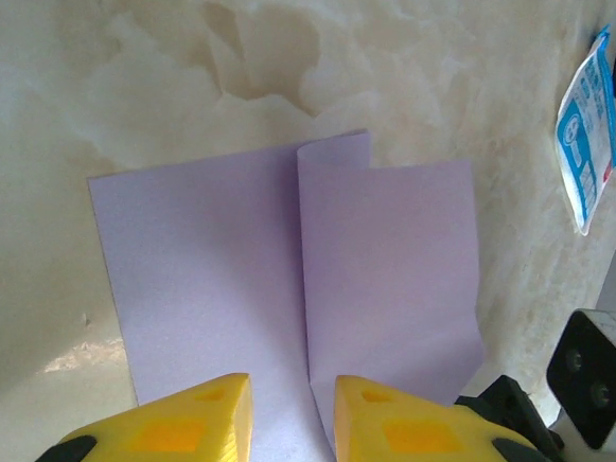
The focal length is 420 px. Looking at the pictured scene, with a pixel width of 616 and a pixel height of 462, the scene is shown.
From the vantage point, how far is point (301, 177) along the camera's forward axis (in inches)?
5.12

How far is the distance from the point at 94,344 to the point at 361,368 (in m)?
0.110

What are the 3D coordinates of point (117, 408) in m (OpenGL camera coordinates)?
(-0.052, -0.048, -0.109)

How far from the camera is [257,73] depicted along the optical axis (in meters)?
0.115

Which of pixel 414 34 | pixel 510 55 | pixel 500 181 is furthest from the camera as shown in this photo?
pixel 500 181

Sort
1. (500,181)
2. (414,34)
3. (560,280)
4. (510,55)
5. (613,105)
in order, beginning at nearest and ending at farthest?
(414,34) → (510,55) → (500,181) → (613,105) → (560,280)

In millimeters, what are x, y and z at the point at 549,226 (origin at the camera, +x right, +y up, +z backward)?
(186, 4, -328)

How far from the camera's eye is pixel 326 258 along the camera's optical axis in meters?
0.144

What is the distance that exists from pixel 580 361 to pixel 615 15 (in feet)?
0.880

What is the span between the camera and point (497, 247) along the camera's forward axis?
26.6 centimetres

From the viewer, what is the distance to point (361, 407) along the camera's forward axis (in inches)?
2.91

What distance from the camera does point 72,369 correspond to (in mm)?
98

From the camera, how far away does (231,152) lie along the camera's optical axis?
11.5 centimetres

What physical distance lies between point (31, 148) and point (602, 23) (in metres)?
0.353

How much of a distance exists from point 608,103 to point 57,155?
387 mm

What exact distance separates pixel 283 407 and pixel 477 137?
15.7 cm

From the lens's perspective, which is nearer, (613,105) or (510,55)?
(510,55)

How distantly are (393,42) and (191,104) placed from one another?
8.4 centimetres

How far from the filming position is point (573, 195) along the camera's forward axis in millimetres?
339

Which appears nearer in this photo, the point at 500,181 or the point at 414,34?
the point at 414,34

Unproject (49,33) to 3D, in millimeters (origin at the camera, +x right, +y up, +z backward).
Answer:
(-51, 39, -80)

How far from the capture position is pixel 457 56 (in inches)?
7.13
